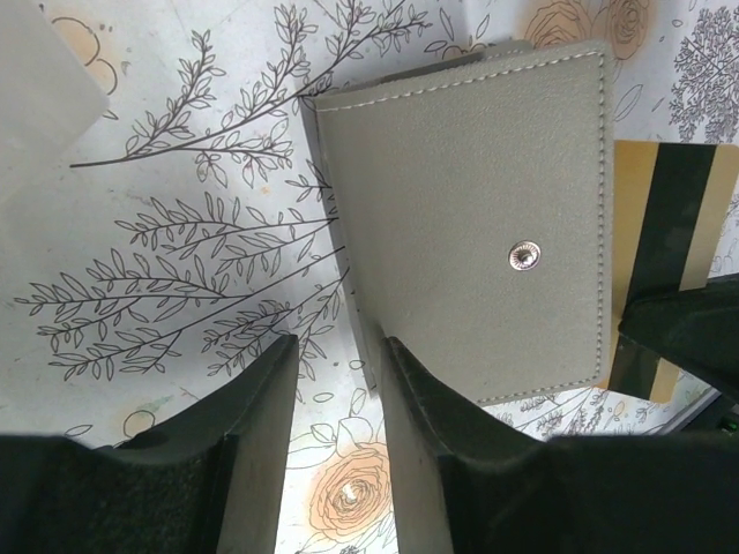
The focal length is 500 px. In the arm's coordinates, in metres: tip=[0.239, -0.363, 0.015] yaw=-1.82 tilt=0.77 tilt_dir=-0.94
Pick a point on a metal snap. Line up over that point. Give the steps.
Metal snap: pixel (525, 253)
Where the gripper would land: (324, 333)
Gap right in the image ≈ 0.043 m
Gap up in the image ≈ 0.030 m
Image right, in the arm's axes = (cos(yaw), sin(yaw)) = (cos(-1.82), sin(-1.82)) = (-0.247, -0.969)
Image up, in the arm's axes = (-sin(yaw), cos(yaw)) = (0.969, -0.247)
Move = gap right × image right + gap up × image up = 0.043 × (-0.247, -0.969) + 0.030 × (0.969, -0.247) = (0.018, -0.049) m
Goal = tip + move = (0.239, -0.363) + (0.018, -0.049) = (0.257, -0.412) m
Distance to move = √(0.018² + (-0.049)²) = 0.052 m
Already lined up (within 0.02 m)? 0.052 ≥ 0.02, so no
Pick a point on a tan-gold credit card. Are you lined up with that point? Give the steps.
Tan-gold credit card: pixel (676, 179)
Where the gripper would land: (324, 333)
Gap right in the image ≈ 0.077 m
Gap up in the image ≈ 0.051 m
Image right, in the arm's axes = (cos(yaw), sin(yaw)) = (cos(-1.82), sin(-1.82)) = (-0.247, -0.969)
Image up, in the arm's axes = (-sin(yaw), cos(yaw)) = (0.969, -0.247)
Move = gap right × image right + gap up × image up = 0.077 × (-0.247, -0.969) + 0.051 × (0.969, -0.247) = (0.030, -0.087) m
Goal = tip + move = (0.239, -0.363) + (0.030, -0.087) = (0.269, -0.450) m
Distance to move = √(0.030² + (-0.087)²) = 0.092 m
Lined up (within 0.02 m)? 0.092 ≥ 0.02, so no
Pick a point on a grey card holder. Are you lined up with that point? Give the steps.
Grey card holder: pixel (468, 144)
Where the gripper would land: (324, 333)
Gap right in the image ≈ 0.024 m
Gap up in the image ≈ 0.059 m
Image right, in the arm's axes = (cos(yaw), sin(yaw)) = (cos(-1.82), sin(-1.82)) = (-0.247, -0.969)
Image up, in the arm's axes = (-sin(yaw), cos(yaw)) = (0.969, -0.247)
Move = gap right × image right + gap up × image up = 0.024 × (-0.247, -0.969) + 0.059 × (0.969, -0.247) = (0.051, -0.038) m
Goal = tip + move = (0.239, -0.363) + (0.051, -0.038) = (0.290, -0.401) m
Distance to move = √(0.051² + (-0.038)²) = 0.064 m
Lined up (within 0.02 m)? 0.064 ≥ 0.02, so no
